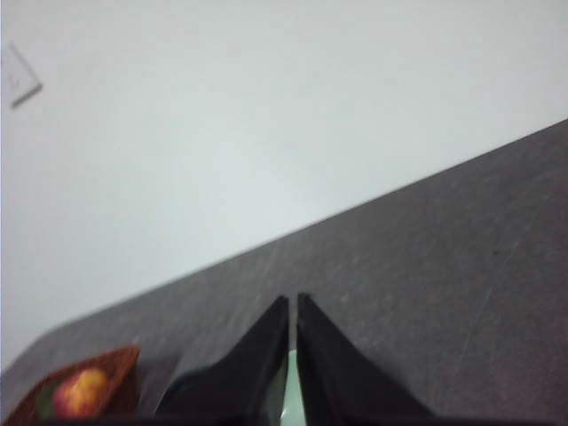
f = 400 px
Seen from the camera, the spot at 146,299 lies at a depth of eighty-seven centimetres.
A straight line from the spot at 404,39 to the spot at 146,299 would be seventy-two centimetres long.
The spot at 483,129 has a depth from the camera of sixty-eight centimetres.
